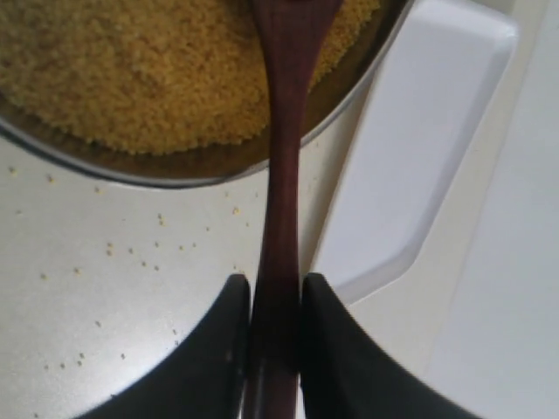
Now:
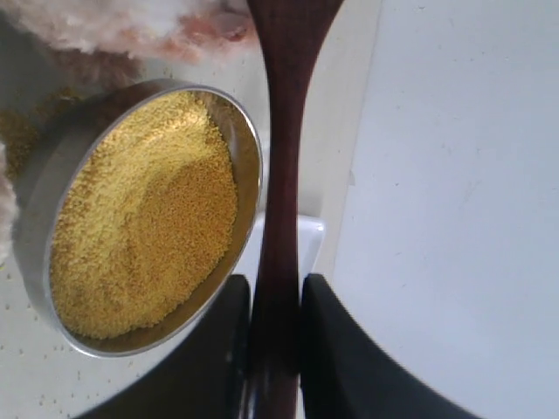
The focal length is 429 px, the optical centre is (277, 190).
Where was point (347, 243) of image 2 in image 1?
[542, 65]
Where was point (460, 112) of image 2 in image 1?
out of view
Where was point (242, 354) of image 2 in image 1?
on the gripper
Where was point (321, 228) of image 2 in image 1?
[512, 34]
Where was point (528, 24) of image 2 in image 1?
out of view
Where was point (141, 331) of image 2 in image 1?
[219, 149]
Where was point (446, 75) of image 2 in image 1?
out of view
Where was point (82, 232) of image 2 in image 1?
out of view
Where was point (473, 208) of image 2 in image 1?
out of view
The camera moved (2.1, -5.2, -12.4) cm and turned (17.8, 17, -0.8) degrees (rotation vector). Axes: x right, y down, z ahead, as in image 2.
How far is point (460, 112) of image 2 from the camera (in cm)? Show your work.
In image 1: out of view, so can't triangulate
Depth by eye ≈ 48.1 cm
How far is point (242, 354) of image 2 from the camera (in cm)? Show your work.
In image 1: it moves with the camera, so can't triangulate
Depth by eye ≈ 8.8 cm
